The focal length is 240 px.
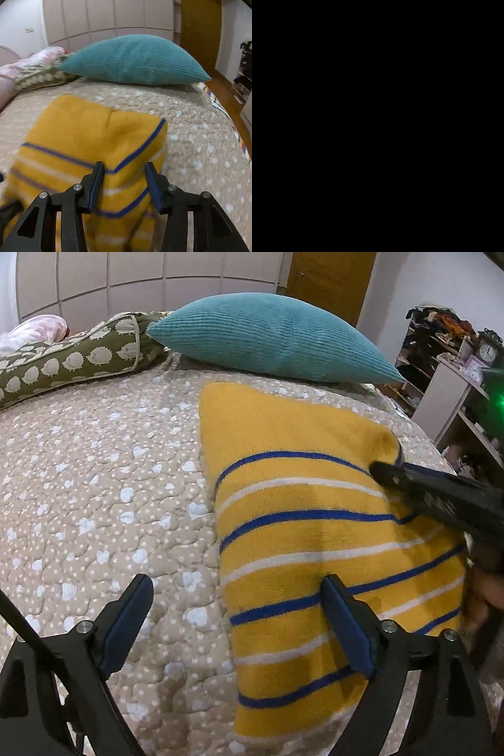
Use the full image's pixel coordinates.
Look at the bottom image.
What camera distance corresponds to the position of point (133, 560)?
0.151 metres

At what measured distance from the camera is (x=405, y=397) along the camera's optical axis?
1.608 metres

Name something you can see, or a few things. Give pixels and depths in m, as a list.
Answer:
- beige quilted bed [84, 491]: 0.180 m
- yellow knit garment [308, 530]: 0.117 m
- olive hedgehog-print cushion [72, 361]: 0.251 m
- teal pillow [273, 336]: 0.290 m

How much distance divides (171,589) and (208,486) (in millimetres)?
93

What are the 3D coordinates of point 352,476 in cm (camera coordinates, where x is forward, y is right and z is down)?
(14.9, 6.7, -1.9)

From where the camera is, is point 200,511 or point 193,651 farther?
point 200,511

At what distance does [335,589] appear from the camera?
3.91 inches

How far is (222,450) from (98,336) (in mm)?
328

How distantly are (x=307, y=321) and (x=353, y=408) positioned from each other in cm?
16.6

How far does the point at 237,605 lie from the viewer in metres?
0.110

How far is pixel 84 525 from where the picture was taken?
0.528ft

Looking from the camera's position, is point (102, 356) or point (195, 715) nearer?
point (195, 715)

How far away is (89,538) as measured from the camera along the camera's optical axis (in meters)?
0.155

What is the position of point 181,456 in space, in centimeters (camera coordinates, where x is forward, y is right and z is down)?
(21.9, -6.7, -4.6)

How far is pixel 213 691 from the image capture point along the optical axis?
107 millimetres

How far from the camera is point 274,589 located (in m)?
0.105

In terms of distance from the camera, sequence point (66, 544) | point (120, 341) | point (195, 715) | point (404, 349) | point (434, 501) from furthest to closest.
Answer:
1. point (404, 349)
2. point (120, 341)
3. point (66, 544)
4. point (434, 501)
5. point (195, 715)

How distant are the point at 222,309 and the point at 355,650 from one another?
1.304 ft
